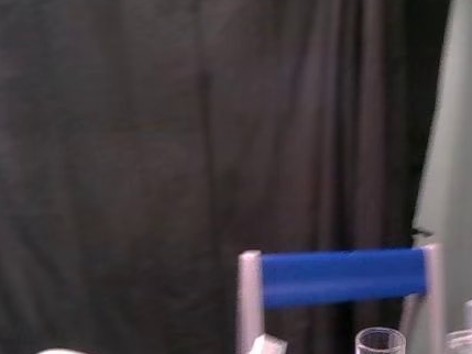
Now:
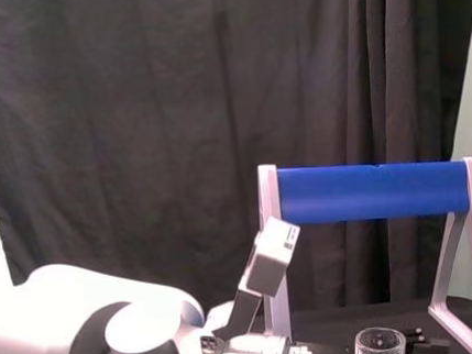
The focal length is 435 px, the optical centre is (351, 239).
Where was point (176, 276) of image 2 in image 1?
[148, 320]
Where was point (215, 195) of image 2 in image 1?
[190, 243]
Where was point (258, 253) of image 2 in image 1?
out of view
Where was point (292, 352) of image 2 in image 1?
out of view
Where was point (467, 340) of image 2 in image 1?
out of view
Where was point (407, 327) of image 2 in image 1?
out of view
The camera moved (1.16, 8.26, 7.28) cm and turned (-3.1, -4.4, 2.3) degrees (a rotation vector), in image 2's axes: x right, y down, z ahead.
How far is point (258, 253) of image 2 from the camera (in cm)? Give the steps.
Match in image 1: out of view, so can't triangulate
Depth ≈ 29.0 cm
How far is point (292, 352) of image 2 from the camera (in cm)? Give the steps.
Match in image 1: out of view, so can't triangulate
Depth ≈ 38.7 cm
